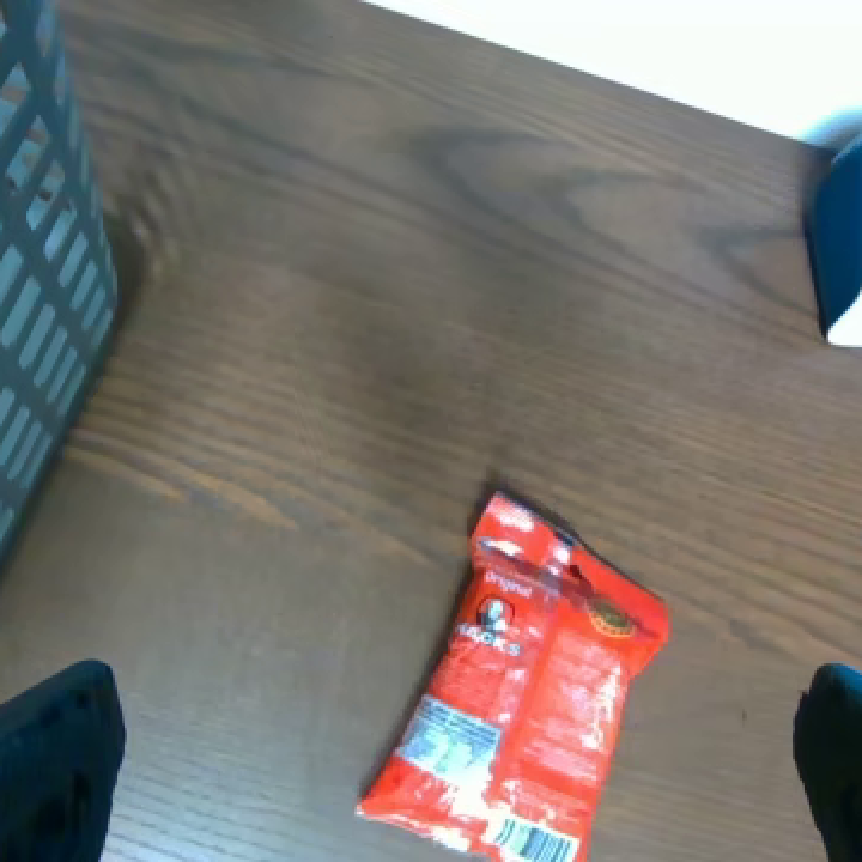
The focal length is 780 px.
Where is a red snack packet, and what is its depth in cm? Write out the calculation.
Location: (492, 776)
Opposite edges: (441, 658), (616, 731)
Size in the image = sqrt((616 - 441)**2 + (731 - 658)**2) = 190 px
Physical size ~ 9.2 cm
Distance = focal length * physical size / size in the image = 780 * 9.2 / 190 = 37.8 cm
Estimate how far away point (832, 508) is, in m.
0.465
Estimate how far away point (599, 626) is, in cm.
38.4
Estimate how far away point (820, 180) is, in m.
0.538
